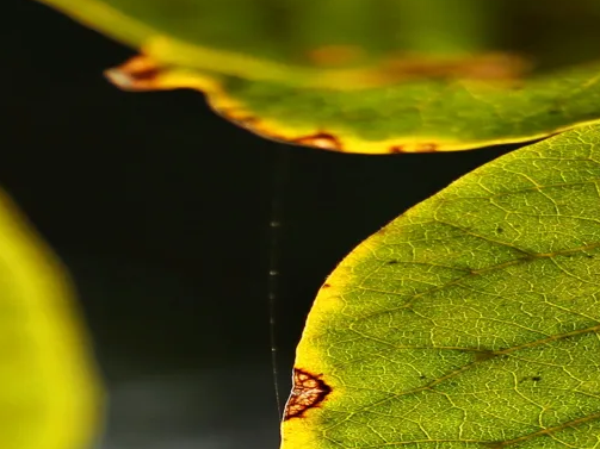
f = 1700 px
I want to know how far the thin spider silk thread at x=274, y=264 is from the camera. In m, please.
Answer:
roughly 0.165 m
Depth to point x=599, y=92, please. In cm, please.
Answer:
roughly 11.8 cm
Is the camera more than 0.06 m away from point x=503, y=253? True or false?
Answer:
true
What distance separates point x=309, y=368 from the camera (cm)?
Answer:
roughly 12.9 cm
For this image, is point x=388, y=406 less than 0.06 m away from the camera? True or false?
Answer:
false
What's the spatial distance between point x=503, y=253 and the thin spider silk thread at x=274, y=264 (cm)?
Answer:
roughly 4.2 cm
